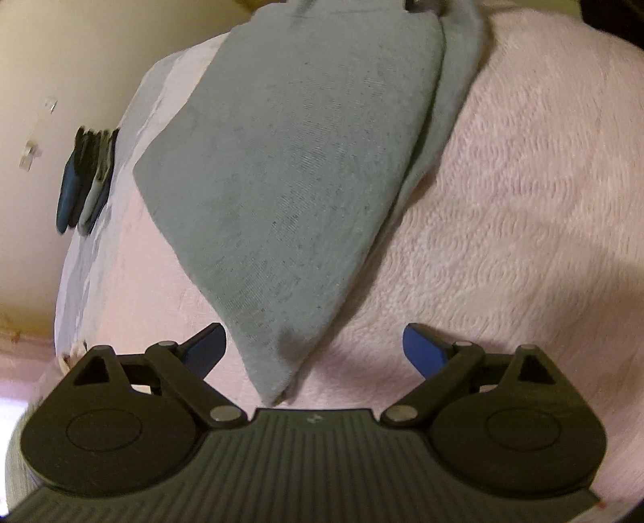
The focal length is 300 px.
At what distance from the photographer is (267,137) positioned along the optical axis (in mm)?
240

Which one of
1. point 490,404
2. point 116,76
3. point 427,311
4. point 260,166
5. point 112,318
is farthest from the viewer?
point 116,76

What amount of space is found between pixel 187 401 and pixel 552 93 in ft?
0.69

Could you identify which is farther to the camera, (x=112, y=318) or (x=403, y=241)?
(x=112, y=318)

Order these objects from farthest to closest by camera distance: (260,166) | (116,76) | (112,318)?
1. (116,76)
2. (112,318)
3. (260,166)

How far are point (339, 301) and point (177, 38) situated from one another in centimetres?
224.0

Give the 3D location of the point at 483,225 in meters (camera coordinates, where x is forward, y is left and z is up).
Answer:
(0.126, -0.076, 0.020)

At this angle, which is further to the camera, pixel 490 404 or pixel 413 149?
pixel 413 149

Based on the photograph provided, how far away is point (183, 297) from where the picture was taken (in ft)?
0.90

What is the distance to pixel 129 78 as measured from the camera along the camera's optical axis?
4.322 feet

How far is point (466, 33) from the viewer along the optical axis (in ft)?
0.45

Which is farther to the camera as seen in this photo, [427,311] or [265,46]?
[265,46]

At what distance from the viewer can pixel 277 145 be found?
9.04 inches

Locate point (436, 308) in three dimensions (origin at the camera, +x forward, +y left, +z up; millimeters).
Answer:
(134, -54, -19)

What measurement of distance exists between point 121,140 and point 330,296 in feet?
3.08

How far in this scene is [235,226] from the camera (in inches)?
9.55

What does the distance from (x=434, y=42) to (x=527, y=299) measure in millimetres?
176

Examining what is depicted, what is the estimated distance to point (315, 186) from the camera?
194mm

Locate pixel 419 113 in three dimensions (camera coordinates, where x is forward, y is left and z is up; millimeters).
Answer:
(154, -58, 92)

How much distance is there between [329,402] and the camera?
0.16 meters

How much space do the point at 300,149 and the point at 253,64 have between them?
0.618ft

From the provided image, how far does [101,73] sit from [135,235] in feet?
5.71

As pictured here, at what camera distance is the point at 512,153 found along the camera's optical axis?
0.12m
